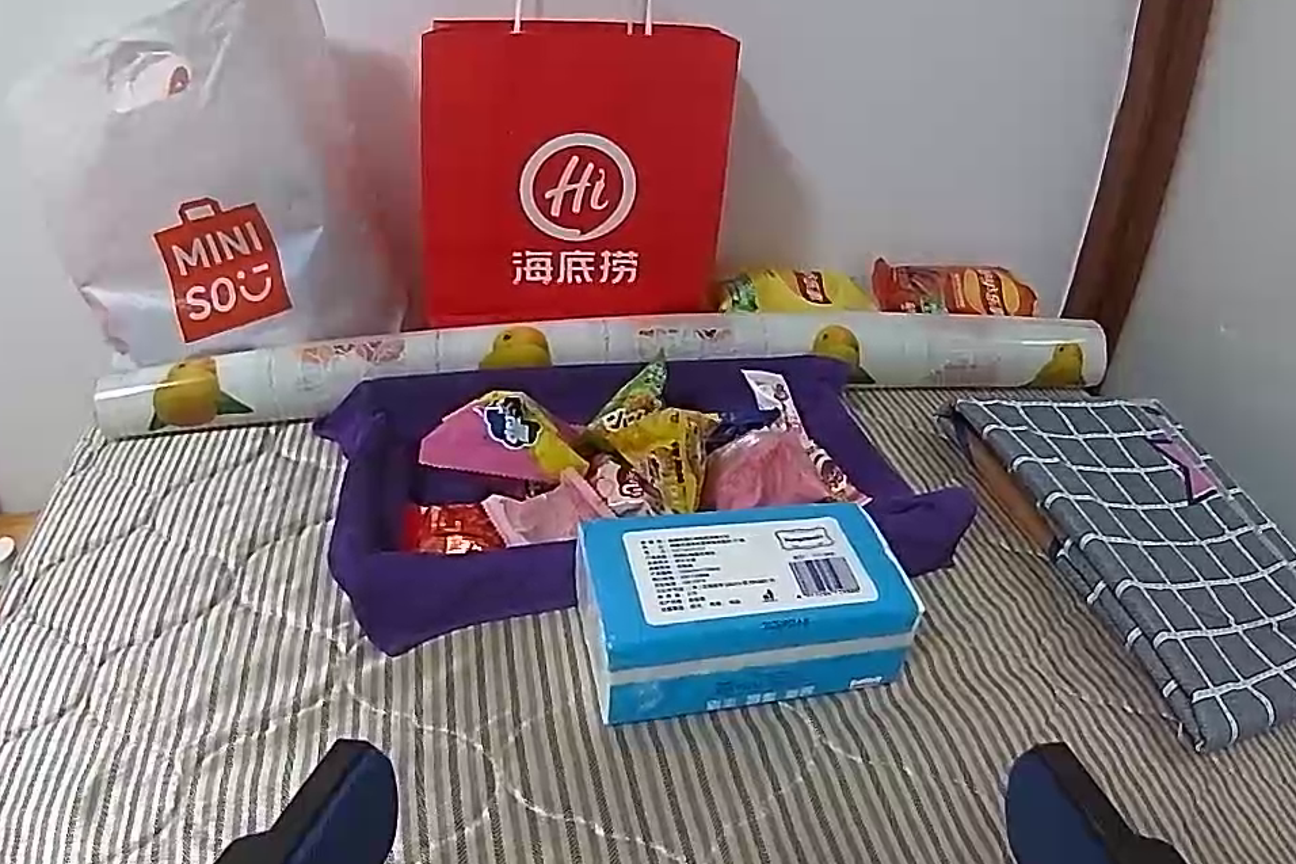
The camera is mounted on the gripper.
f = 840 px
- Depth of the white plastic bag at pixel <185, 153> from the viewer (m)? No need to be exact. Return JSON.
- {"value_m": 0.43}
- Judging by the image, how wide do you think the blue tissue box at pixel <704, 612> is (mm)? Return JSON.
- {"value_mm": 97}
